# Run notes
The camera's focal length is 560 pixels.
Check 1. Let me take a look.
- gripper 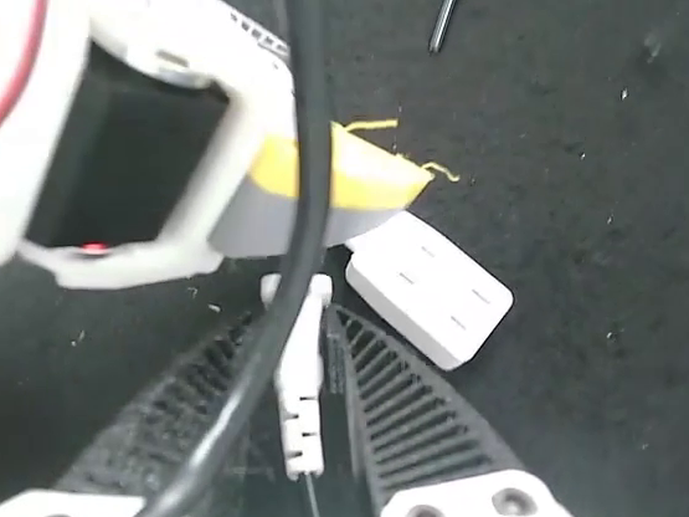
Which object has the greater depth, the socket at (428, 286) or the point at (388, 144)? point at (388, 144)
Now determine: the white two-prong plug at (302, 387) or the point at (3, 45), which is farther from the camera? white two-prong plug at (302, 387)
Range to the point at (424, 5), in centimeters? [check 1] 24.5
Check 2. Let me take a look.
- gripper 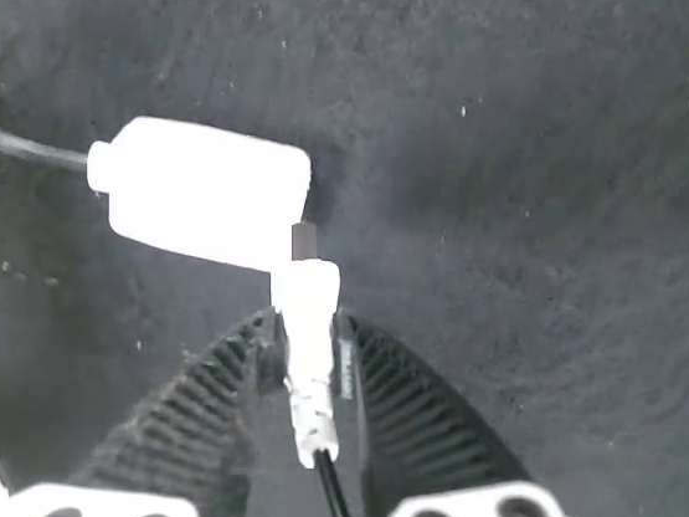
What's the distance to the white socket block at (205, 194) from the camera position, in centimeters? 13.7
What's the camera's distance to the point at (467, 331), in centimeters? 18.5
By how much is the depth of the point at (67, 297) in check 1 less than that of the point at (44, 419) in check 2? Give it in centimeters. 3.5
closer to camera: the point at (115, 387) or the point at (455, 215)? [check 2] point at (455, 215)
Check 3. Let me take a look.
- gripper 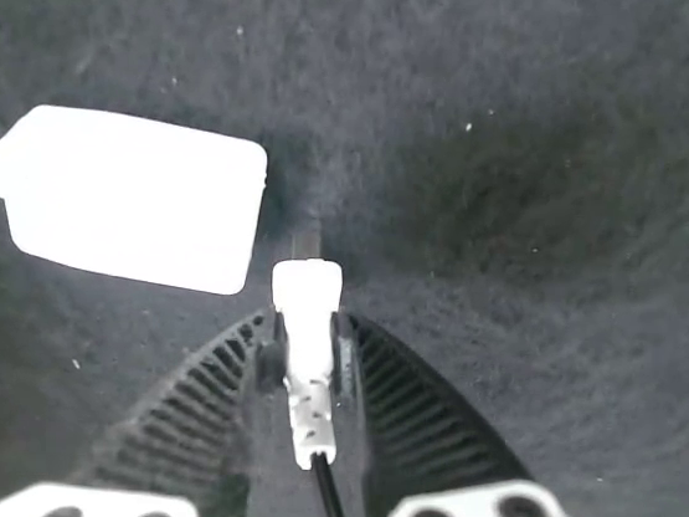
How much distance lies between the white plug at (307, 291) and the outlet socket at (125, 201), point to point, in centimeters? 4.1
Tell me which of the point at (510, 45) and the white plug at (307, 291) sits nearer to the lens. point at (510, 45)
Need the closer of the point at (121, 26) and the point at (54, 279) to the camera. point at (121, 26)
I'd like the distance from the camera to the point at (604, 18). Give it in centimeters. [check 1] 25.4
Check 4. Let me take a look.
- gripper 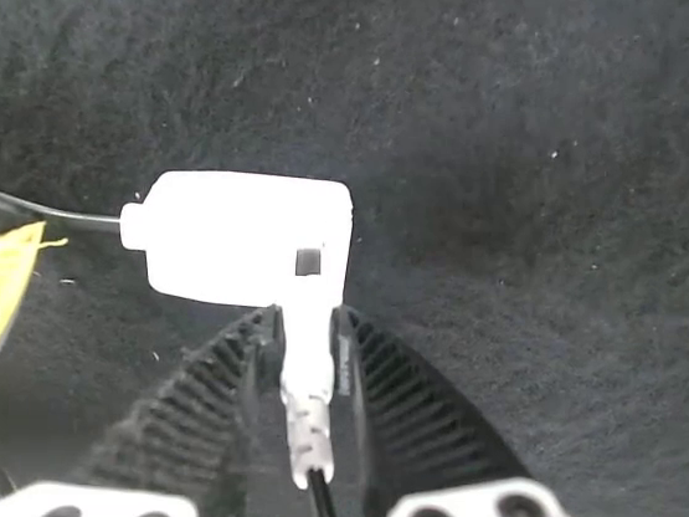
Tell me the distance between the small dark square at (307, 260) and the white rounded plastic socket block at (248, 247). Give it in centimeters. 1.5
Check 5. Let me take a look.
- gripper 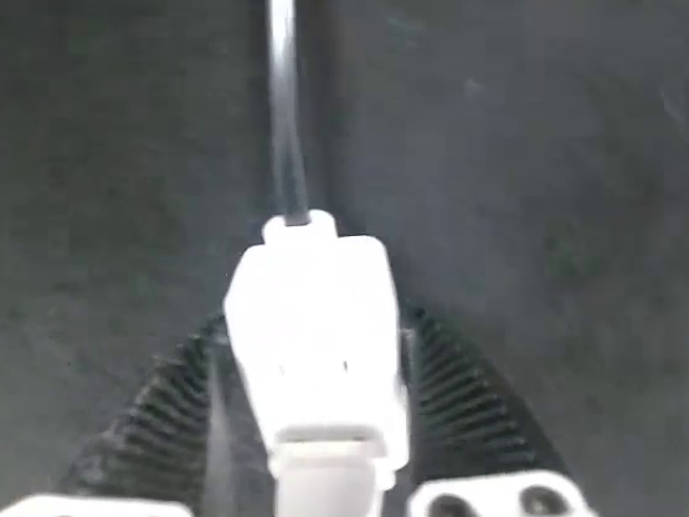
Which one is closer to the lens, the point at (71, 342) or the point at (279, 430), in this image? point at (279, 430)
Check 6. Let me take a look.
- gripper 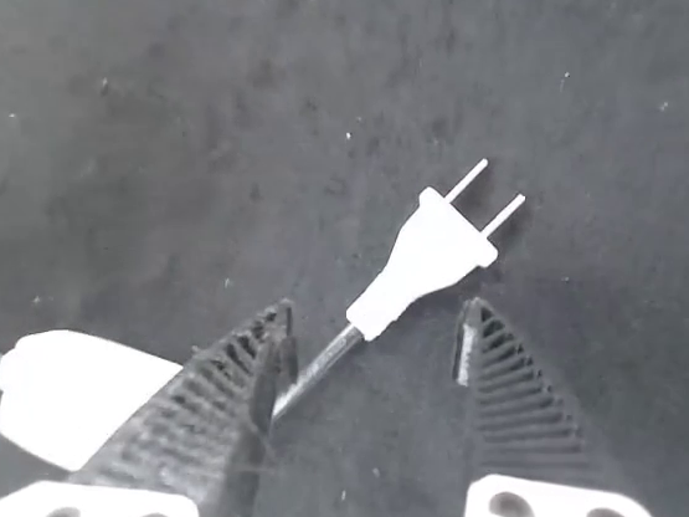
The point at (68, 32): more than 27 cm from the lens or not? No.
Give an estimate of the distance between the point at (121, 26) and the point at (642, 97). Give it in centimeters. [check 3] 9.8
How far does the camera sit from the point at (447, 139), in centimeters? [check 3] 11.5
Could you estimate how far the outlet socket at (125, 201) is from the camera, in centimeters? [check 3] 10.9
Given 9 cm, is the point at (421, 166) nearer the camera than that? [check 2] No.
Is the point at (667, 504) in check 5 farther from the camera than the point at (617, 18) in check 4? Yes.
